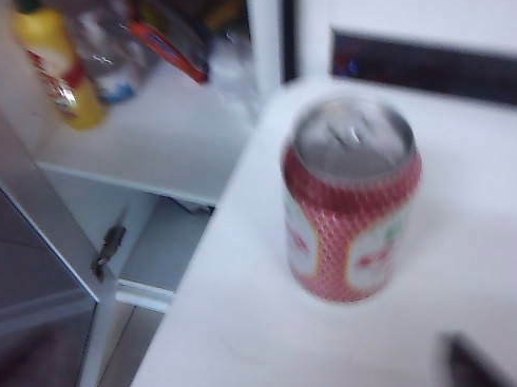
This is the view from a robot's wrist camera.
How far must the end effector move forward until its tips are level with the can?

About 100 mm along the axis.

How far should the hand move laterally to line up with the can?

29 mm to the right, more or less.

